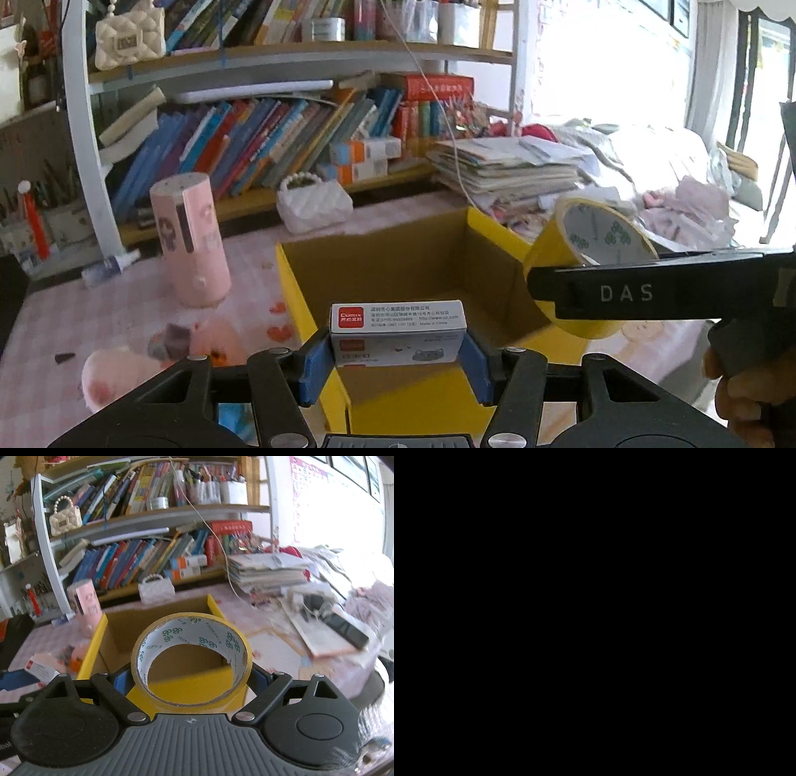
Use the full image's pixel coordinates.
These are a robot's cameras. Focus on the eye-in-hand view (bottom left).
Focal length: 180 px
Please give distance of the carton at column 99, row 638 from pixel column 257, row 598. A rough figure will do. Write numbers in words. Forty-nine centimetres.
Please give distance of pixel column 173, row 570 from pixel column 173, row 556. A rough figure will do. Write numbers in words. Seven centimetres.
Please give distance of pixel column 192, row 614 from pixel column 278, row 492. A rough figure will do. Write numbers in words. One hundred twenty-two centimetres.
Please give distance of pixel column 300, row 607 from pixel column 266, row 739. A rough figure will do. Write numbers in words. Fifty-four centimetres.
What distance is pixel column 173, row 570 from the camera at? A rough figure will do. Write numbers in words. Seventy-one centimetres.
What distance separates the carton at column 99, row 638 from the camera? A rough figure will do. Write numbers in words. Thirty-one centimetres.
If I'm looking through this camera, how far away is pixel column 192, row 614? A rough figure will do. Write numbers in words. Fourteen centimetres.
depth from camera for pixel column 266, row 739
A rough figure will do. Write numbers in words. Five centimetres.
